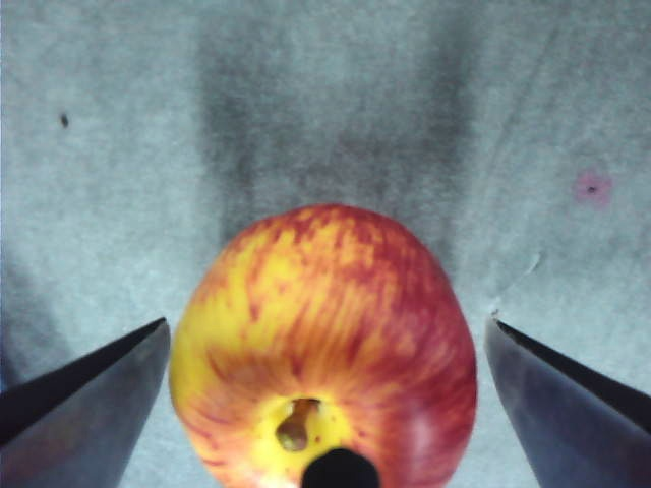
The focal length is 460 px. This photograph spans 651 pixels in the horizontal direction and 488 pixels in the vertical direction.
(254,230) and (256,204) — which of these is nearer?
(254,230)

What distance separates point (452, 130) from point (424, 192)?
0.77 inches

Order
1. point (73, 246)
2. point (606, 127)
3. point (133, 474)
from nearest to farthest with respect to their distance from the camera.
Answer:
point (606, 127) < point (73, 246) < point (133, 474)

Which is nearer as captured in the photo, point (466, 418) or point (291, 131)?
point (466, 418)

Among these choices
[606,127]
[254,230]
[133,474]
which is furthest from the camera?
[133,474]

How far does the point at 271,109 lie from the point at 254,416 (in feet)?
0.28

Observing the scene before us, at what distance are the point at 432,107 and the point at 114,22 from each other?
0.09m

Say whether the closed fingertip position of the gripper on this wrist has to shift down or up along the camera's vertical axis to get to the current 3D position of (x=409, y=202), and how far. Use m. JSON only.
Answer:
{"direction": "up", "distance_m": 0.038}

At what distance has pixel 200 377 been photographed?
0.09 m

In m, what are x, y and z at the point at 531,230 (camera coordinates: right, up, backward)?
(0.061, 0.004, -0.141)

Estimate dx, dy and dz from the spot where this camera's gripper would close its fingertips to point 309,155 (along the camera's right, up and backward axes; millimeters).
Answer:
(-7, 53, -6)

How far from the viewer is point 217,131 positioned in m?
0.14

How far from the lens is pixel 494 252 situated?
5.70 inches

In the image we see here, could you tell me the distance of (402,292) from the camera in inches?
3.57

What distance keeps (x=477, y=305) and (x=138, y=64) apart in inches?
5.06

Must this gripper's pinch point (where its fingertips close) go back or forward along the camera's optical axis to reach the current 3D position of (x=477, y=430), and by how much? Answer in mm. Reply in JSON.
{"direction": "forward", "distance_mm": 33}

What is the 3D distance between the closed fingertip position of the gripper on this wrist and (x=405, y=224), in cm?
4.0

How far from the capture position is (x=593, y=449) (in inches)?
3.52

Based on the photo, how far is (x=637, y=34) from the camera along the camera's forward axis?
0.399 feet

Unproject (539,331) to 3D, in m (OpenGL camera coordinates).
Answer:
(0.068, -0.030, -0.153)

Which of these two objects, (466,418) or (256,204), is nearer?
(466,418)

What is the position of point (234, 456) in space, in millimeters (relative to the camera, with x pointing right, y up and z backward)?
(-22, -47, -100)

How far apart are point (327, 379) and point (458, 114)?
0.09m

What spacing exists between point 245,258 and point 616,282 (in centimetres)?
11.8

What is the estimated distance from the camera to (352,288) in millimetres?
89

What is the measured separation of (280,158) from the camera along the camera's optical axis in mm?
140

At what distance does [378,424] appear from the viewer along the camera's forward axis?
89 mm
